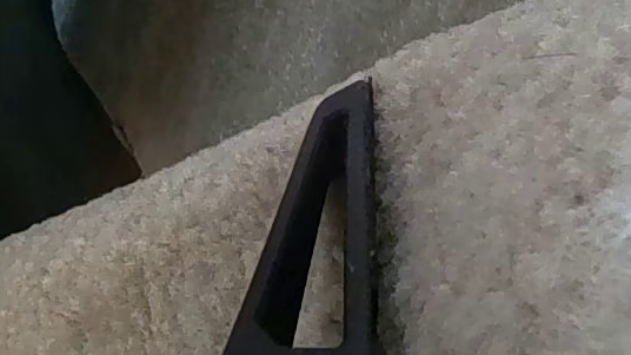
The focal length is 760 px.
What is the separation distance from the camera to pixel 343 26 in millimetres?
316

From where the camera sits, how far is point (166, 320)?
130mm

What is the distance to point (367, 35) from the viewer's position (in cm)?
30.6

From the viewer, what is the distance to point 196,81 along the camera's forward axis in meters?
0.395

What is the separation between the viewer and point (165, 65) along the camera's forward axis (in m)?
0.412

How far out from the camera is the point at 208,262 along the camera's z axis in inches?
5.05

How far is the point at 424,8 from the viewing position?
285 mm
